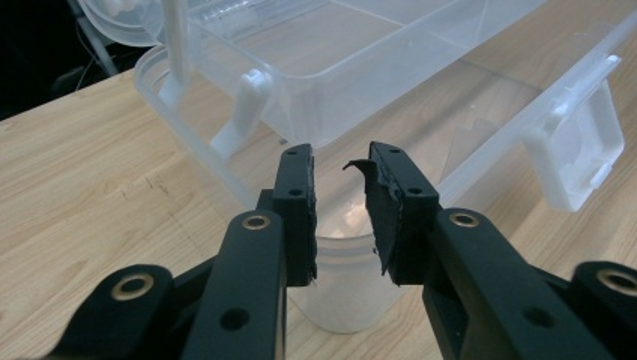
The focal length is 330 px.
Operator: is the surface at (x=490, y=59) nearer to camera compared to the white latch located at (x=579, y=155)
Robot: No.
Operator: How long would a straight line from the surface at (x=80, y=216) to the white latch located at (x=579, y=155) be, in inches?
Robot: Around 13.1 in.
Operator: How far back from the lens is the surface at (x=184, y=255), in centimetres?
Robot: Around 22.0 cm.
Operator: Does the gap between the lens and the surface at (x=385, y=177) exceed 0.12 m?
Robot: No.
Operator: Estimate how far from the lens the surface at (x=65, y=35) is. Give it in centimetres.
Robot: Around 144.5 cm.
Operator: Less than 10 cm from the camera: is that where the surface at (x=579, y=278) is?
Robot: Yes.
